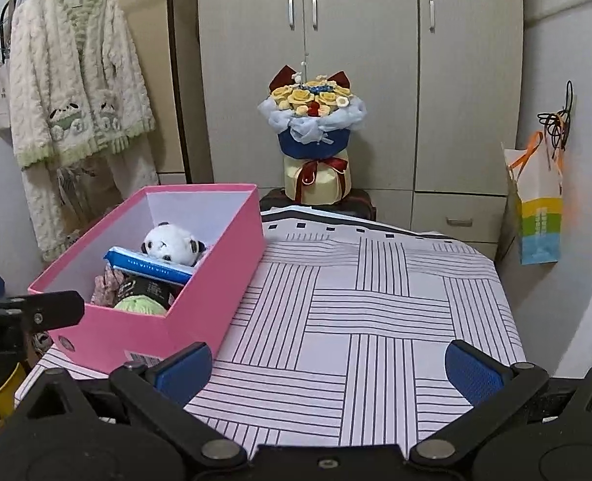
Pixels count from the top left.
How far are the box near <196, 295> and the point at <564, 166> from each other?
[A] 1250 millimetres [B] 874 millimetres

[B]

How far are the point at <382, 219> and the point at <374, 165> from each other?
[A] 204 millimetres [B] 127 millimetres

[A]

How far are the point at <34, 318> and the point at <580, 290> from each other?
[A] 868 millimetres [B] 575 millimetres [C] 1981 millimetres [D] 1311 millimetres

[A]

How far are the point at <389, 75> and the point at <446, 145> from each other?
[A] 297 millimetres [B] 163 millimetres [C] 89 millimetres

[A]

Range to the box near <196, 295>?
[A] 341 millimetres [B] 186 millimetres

[A]

